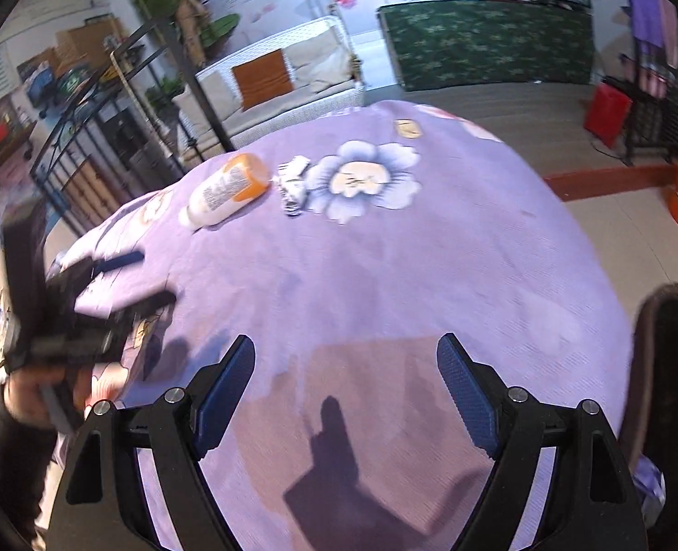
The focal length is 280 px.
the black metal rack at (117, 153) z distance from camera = 115.3 centimetres
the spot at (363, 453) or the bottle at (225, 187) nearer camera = the spot at (363, 453)
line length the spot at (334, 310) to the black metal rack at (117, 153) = 176.2 centimetres
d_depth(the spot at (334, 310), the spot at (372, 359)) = 3.7 centimetres
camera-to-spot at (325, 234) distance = 26.5 centimetres
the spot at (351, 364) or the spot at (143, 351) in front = the spot at (351, 364)
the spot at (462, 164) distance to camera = 24.4 centimetres
